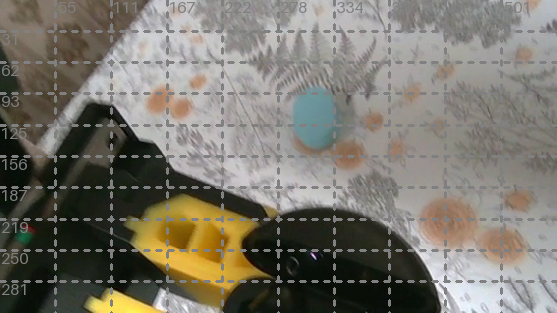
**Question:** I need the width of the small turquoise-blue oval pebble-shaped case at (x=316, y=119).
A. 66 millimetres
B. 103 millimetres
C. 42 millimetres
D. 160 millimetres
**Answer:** C

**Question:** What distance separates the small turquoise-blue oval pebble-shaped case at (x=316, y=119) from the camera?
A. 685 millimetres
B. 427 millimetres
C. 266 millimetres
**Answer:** B

